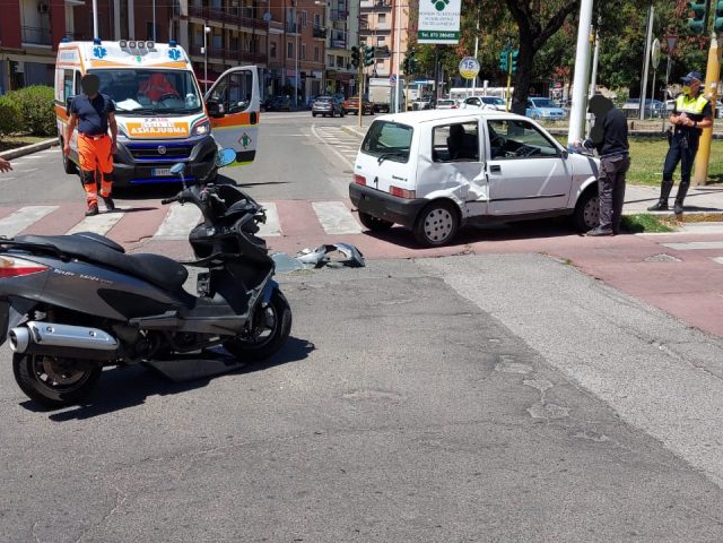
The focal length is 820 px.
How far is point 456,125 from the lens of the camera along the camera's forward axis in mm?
10130

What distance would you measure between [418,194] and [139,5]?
6340 centimetres

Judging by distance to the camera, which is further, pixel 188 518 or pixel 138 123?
pixel 138 123

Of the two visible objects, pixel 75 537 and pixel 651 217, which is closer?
pixel 75 537

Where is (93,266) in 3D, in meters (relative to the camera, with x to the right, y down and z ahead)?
(-1.59, -0.03, 4.83)

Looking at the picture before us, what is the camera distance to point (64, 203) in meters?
13.4

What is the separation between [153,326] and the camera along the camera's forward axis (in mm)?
5117

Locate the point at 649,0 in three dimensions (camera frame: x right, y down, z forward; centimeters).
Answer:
(838, -789, 2408)

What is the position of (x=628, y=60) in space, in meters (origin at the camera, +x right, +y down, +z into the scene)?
(19.46, -15.36, 60.13)

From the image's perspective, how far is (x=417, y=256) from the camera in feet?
32.3

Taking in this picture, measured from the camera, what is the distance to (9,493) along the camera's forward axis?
3.94 m

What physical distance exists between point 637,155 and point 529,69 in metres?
4.58

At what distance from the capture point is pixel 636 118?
49030mm

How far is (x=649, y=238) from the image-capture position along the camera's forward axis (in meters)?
11.0

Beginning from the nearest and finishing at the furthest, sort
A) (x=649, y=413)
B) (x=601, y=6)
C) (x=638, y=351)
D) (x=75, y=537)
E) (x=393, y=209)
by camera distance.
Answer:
(x=75, y=537) → (x=649, y=413) → (x=638, y=351) → (x=393, y=209) → (x=601, y=6)

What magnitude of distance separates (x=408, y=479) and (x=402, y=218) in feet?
20.0

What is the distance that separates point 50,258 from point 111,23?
61870mm

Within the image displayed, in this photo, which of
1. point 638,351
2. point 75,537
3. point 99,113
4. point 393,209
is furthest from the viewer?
point 99,113

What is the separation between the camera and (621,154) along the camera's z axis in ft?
34.6

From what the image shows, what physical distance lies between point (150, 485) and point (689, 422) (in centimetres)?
322

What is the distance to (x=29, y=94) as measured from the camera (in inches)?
1068

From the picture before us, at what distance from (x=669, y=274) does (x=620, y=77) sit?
5465 centimetres

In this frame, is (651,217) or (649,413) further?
(651,217)
